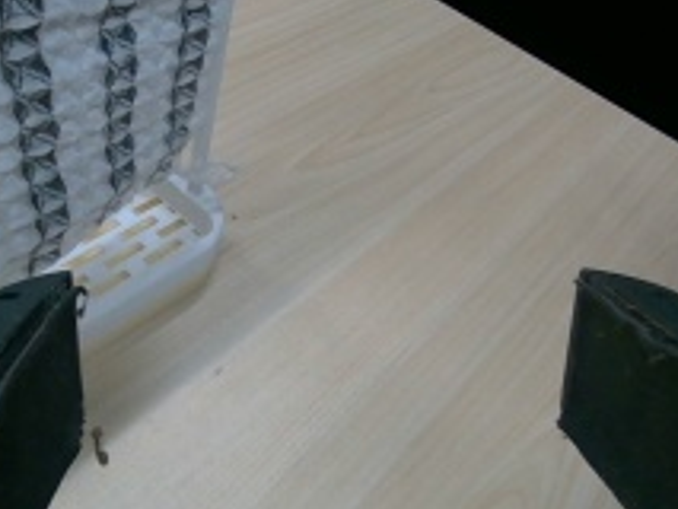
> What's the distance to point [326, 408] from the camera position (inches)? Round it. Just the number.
12
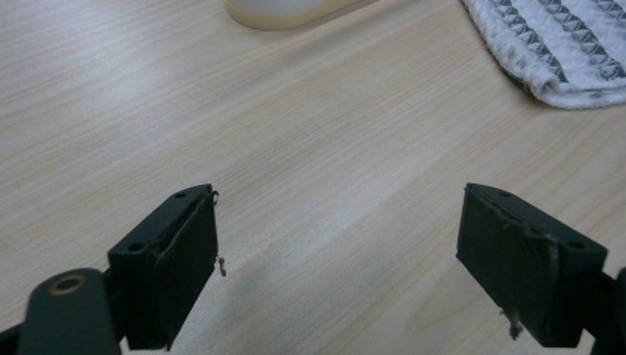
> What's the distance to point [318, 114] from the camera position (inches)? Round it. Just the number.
6
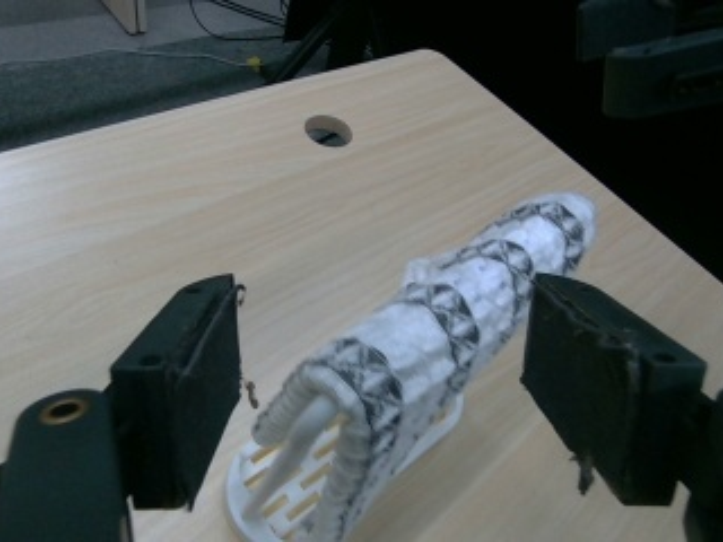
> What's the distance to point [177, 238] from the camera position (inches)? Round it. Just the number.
14
